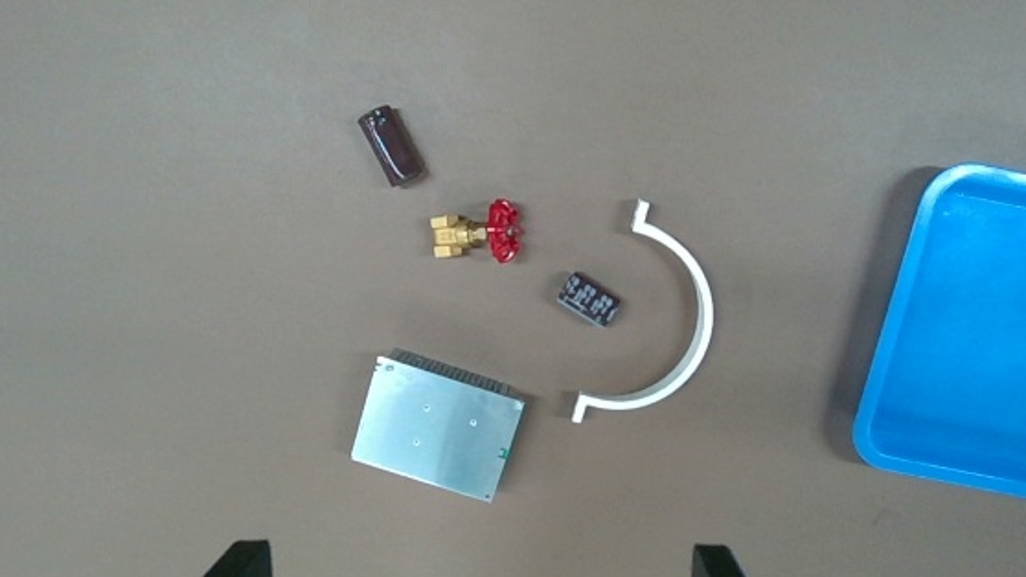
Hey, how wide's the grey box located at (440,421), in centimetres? 12.9 cm
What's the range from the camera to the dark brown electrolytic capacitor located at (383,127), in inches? 22.9 in
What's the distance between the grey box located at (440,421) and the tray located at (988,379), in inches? 18.9 in
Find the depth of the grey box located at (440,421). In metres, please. 0.612 m
